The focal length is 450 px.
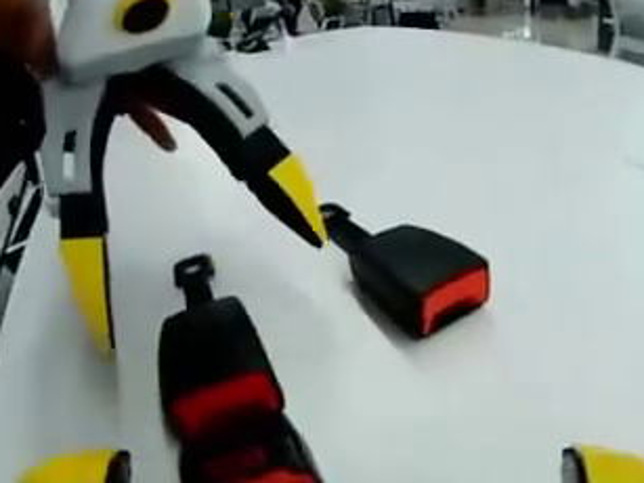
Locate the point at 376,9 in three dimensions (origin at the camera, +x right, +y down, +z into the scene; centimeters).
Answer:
(69.4, -301.9, 517.5)

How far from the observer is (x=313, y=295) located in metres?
0.258

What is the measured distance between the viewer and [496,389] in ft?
0.595

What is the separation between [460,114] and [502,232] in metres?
0.286

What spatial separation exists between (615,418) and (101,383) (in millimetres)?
257

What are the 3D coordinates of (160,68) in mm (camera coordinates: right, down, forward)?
(-85, -92, 210)

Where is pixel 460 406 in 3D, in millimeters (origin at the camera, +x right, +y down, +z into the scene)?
(60, 71, 177)

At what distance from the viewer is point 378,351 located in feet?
0.698

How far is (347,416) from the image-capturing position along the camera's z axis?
0.181 meters

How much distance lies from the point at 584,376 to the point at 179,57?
25.7cm

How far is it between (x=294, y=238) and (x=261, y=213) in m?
0.053

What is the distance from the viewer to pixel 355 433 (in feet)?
0.569

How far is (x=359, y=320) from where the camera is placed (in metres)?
0.234

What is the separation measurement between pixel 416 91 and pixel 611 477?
0.626 meters

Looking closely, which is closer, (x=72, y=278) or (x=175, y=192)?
(x=72, y=278)

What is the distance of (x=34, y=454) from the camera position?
0.560 feet

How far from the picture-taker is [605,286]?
8.89 inches

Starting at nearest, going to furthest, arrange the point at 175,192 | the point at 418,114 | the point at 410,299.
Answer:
the point at 410,299 → the point at 175,192 → the point at 418,114

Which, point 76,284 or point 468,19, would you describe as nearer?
point 76,284

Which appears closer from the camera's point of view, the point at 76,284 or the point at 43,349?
the point at 76,284

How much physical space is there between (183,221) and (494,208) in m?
0.250

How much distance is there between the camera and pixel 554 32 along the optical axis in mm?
4586

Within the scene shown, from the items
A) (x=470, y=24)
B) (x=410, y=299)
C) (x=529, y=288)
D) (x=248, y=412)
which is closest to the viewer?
(x=248, y=412)
